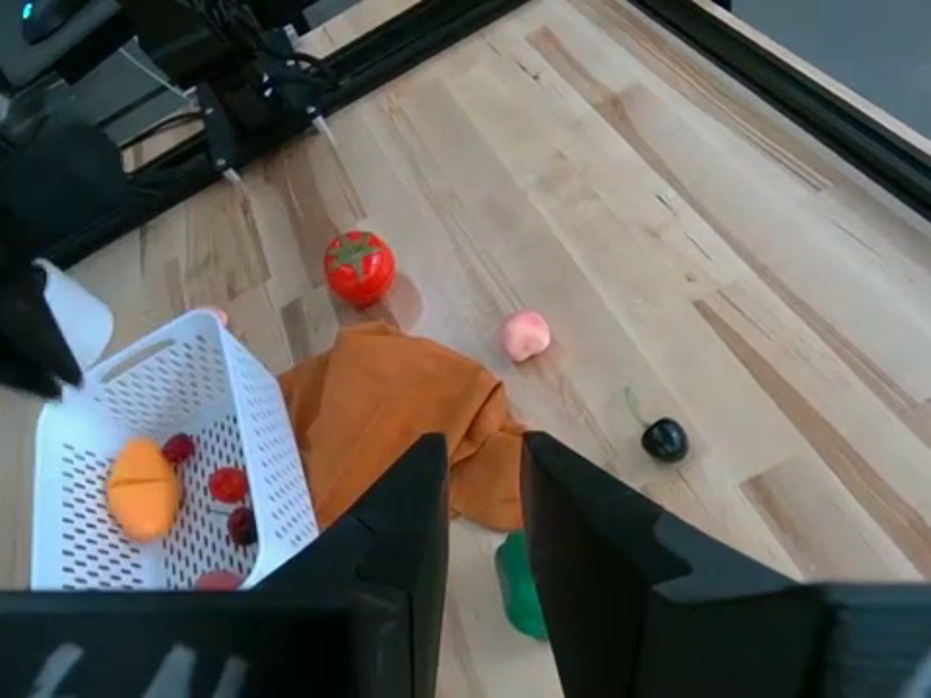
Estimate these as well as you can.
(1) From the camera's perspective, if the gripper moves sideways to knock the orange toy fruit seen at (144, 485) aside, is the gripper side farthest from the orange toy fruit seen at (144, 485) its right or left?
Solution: right
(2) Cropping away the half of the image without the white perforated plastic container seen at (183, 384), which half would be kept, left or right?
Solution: left
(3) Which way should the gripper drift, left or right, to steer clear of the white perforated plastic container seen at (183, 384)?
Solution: right
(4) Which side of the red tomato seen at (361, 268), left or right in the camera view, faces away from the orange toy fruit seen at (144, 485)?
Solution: right
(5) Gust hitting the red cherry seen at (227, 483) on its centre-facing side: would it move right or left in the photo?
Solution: left
